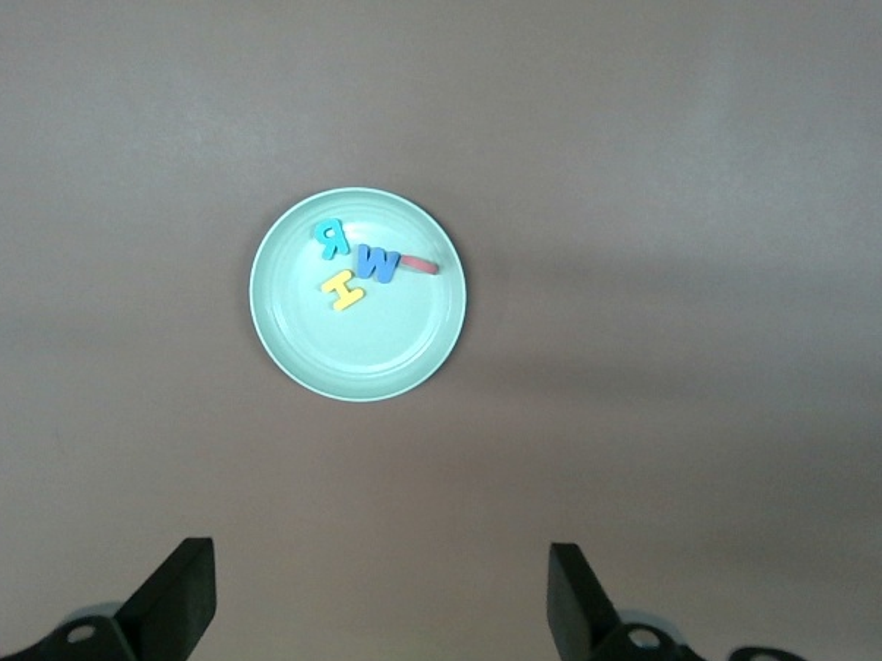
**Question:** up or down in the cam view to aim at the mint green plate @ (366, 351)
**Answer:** up

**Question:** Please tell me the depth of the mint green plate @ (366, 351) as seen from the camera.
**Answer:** 55.6 cm

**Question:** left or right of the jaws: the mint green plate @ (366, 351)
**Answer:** left

